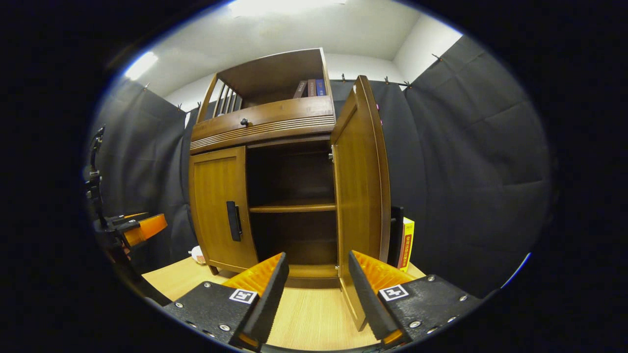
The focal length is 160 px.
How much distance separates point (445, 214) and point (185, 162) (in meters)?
2.028

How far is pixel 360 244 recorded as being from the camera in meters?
0.218

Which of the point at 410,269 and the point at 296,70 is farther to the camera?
the point at 296,70

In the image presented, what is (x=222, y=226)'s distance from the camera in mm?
472

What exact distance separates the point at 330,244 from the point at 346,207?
51.5 cm

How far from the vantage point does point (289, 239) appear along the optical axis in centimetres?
82.0

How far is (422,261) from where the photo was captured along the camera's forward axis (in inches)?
31.90

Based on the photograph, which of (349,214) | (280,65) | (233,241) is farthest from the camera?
(280,65)

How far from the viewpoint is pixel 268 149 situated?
534 millimetres

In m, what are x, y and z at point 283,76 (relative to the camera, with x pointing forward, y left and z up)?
(0.728, 0.188, 0.704)

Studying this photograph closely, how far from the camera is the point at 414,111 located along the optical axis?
943 mm

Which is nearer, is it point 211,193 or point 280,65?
point 211,193

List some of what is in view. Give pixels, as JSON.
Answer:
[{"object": "light wooden tabletop", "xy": [309, 318]}, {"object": "shoe cabinet", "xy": [265, 196]}]

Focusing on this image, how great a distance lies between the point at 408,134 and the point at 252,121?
1.017 metres

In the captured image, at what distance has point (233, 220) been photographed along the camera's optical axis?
16.81 inches

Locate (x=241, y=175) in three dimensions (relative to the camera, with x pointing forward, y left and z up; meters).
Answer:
(0.472, 0.241, 0.016)

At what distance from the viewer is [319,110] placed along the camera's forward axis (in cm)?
45.6

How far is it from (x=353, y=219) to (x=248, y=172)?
1.274ft
